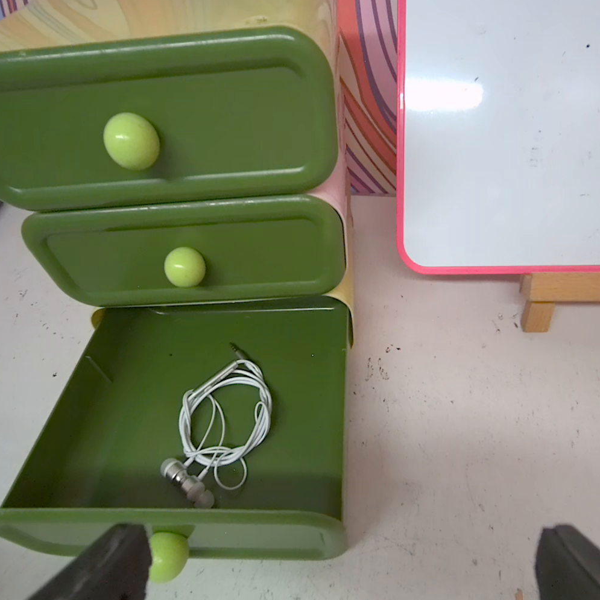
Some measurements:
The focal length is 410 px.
Follow the gripper's pointing line: does it get within 29 mm of the green plastic drawer at [270, 245]?
=> no
Q: lateral offset of the drawer knob at [129, 134] from the end effector's fingertips. Report lengths in millimetres.
=> left 111 mm
As viewed from the wrist camera, by how much is the drawer knob at [129, 134] above or below the gripper's line, in millimetres?
=> up 74 mm
How far should the end effector advance along its axis to be level with the drawer knob at [129, 134], in millimetres?
=> about 155 mm
